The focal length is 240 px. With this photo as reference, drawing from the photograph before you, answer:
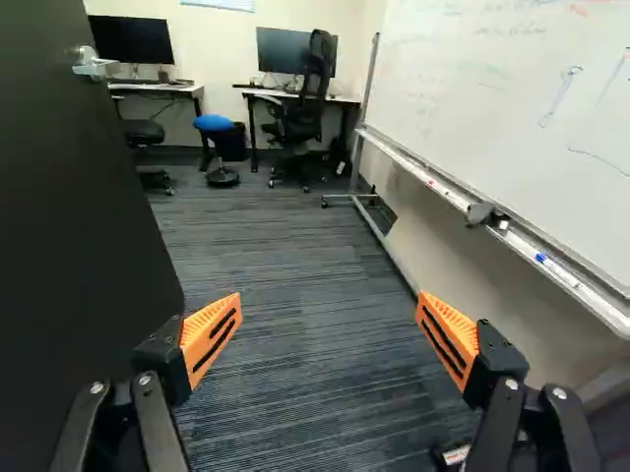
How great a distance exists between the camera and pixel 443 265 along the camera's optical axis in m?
1.218

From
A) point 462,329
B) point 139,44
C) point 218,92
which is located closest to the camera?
point 462,329

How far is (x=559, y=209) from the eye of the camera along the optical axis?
60.5 centimetres

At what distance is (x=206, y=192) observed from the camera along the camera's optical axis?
7.339 ft

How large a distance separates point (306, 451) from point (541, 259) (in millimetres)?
940

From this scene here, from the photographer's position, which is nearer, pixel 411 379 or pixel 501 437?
pixel 501 437

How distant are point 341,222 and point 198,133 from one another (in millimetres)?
2281

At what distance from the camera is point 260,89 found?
2.511 meters

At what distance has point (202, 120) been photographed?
1.973 meters

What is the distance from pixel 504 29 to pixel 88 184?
49.91 inches

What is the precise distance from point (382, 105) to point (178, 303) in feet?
5.420

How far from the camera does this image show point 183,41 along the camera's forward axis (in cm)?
231.9

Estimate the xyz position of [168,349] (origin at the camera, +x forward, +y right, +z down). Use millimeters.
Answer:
(115, -77, 51)

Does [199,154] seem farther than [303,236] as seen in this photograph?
Yes

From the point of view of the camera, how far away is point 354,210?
2.190 metres

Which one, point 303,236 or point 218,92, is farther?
point 218,92

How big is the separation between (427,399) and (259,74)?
3264 mm

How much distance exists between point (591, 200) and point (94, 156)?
121.7 centimetres

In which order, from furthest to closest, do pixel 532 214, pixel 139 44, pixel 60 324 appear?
pixel 139 44 > pixel 532 214 > pixel 60 324

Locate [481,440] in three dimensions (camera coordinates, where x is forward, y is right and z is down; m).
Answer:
(0.081, 0.057, 0.069)

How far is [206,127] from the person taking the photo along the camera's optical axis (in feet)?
6.464

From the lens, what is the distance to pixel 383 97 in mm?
1493

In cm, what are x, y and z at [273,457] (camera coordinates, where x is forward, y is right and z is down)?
(75.8, -16.4, 69.8)
